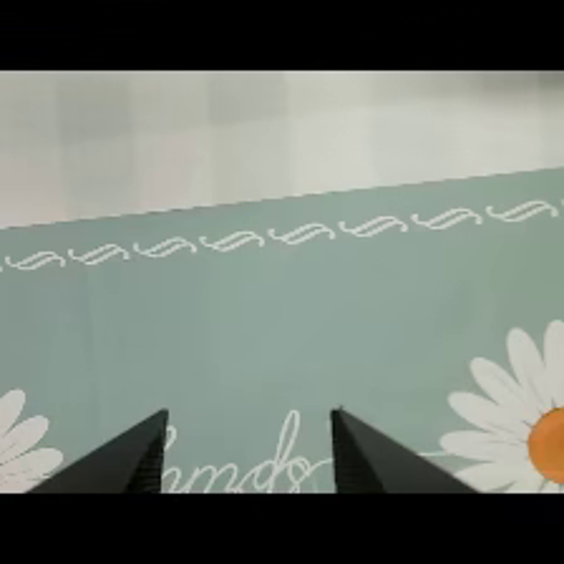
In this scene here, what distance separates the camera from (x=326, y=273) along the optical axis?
0.980ft

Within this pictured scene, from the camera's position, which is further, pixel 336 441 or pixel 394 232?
pixel 394 232

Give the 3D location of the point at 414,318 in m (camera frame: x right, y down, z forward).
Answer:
(0.087, 0.003, 0.295)

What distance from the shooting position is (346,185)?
29.5 cm

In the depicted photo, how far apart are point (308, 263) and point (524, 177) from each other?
114 millimetres

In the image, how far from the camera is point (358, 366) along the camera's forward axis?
299 mm

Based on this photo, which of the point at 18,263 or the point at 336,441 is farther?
the point at 18,263

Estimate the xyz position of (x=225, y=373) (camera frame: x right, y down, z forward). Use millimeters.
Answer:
(-10, 32, 305)

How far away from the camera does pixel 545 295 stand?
0.289 metres

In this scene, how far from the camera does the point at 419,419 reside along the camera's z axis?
0.297 metres

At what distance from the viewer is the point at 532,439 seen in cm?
28.9

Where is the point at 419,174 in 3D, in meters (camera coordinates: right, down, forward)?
(0.088, -0.070, 0.292)

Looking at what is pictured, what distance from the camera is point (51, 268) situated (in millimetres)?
312

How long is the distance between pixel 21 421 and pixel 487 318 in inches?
9.94

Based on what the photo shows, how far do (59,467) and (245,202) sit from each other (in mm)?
175

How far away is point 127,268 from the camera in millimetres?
308

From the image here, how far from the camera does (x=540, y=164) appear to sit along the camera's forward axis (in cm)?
28.6

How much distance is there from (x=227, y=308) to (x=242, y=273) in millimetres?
20

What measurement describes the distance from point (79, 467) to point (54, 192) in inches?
8.08

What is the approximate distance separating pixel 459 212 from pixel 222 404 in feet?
0.512

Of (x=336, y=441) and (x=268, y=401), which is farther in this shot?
(x=268, y=401)
